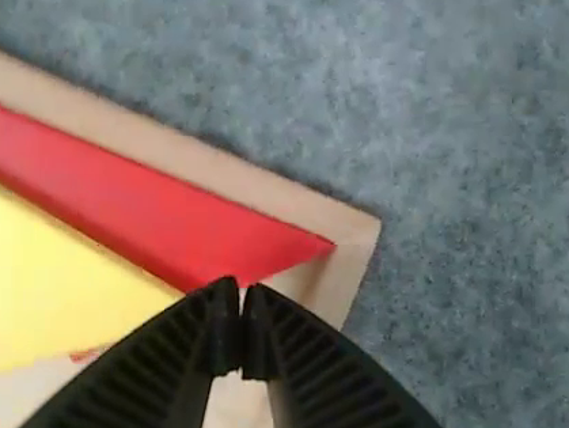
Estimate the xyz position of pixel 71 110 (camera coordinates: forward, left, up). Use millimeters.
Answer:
(148, 52, 25)

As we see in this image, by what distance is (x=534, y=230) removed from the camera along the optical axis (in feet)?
0.587

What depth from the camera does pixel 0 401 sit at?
0.158 metres

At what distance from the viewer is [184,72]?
156mm

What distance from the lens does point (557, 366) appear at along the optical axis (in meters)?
0.186

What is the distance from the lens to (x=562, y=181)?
178 millimetres

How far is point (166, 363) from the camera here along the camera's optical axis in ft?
0.333

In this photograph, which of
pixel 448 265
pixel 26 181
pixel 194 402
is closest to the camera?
pixel 194 402

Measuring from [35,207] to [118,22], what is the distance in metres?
0.050

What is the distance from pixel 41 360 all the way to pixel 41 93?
6.8cm

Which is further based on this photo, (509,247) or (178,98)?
(509,247)

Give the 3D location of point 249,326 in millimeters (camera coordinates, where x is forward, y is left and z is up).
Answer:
(118, 7, -22)

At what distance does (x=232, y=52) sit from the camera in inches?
6.17

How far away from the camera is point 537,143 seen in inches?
6.89

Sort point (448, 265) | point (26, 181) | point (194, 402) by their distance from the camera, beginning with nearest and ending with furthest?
point (194, 402) → point (26, 181) → point (448, 265)

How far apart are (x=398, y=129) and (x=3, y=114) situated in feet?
0.330

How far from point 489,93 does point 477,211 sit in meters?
0.033

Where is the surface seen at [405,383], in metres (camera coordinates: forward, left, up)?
(0.177, -0.034, -0.048)

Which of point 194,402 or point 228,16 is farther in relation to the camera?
point 228,16

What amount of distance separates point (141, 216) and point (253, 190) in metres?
0.029

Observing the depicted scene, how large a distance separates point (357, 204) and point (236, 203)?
0.111 ft

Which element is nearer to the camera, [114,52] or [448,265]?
[114,52]

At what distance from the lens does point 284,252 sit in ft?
0.525
